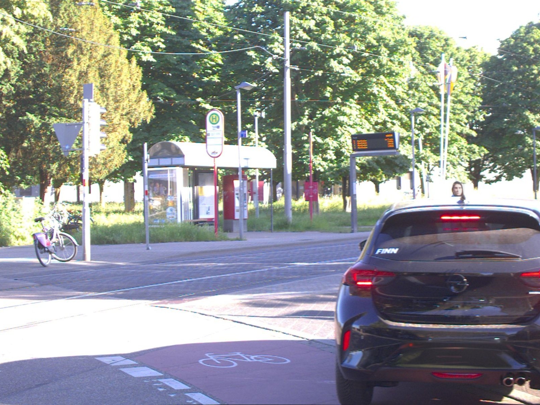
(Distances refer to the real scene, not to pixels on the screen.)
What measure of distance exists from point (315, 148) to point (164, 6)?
9.25 meters

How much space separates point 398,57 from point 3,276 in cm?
3329

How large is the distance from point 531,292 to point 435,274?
59 cm

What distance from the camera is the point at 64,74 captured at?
135 ft

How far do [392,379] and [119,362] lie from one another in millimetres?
3791

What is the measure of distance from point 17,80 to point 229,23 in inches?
905

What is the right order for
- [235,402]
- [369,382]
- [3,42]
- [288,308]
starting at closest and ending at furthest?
[369,382], [235,402], [288,308], [3,42]

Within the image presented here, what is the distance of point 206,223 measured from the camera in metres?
33.1

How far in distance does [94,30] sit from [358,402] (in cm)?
3433

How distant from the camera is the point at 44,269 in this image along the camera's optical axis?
73.7 ft

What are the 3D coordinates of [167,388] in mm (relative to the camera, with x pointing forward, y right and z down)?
(9159, -810, 1466)

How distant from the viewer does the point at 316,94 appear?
52056 millimetres

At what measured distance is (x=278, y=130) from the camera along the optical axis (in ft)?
174

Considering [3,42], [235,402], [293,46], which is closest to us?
[235,402]

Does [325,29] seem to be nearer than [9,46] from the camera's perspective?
No

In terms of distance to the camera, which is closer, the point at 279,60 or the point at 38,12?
the point at 38,12

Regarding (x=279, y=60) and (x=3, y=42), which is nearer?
(x=3, y=42)

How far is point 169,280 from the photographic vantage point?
19674 millimetres

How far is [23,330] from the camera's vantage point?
12.8 meters

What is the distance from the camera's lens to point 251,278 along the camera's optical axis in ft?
65.6

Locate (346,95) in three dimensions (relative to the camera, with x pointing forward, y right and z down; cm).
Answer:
(5235, 346, -483)

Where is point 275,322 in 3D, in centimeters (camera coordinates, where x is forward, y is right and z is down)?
(1327, 7, 136)

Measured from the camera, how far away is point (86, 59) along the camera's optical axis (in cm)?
3969
